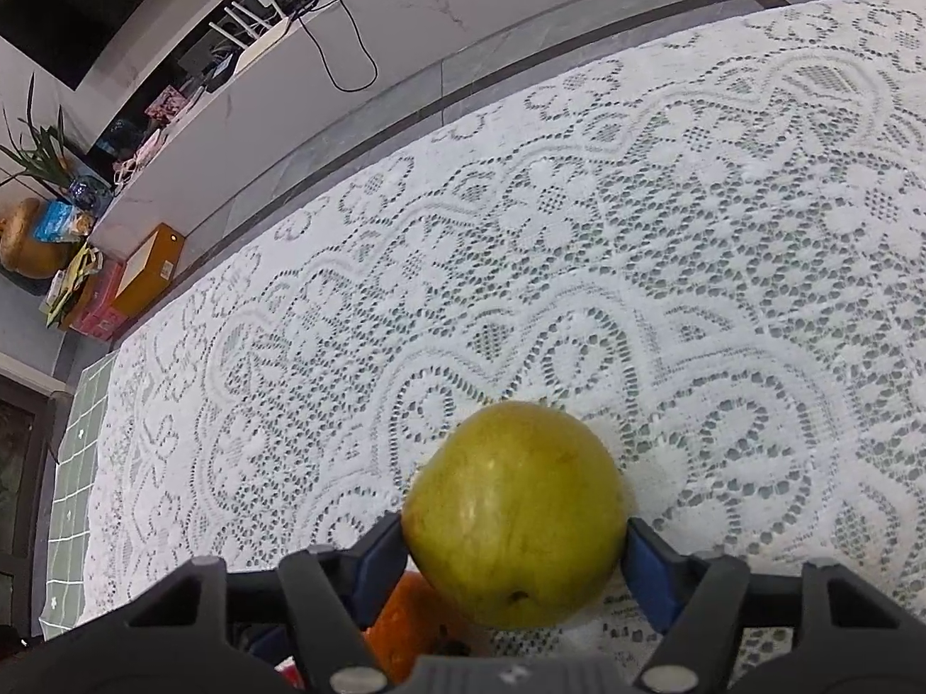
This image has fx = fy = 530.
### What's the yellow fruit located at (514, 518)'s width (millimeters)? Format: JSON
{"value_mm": 54}

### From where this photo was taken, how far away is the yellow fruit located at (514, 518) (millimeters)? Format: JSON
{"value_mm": 119}

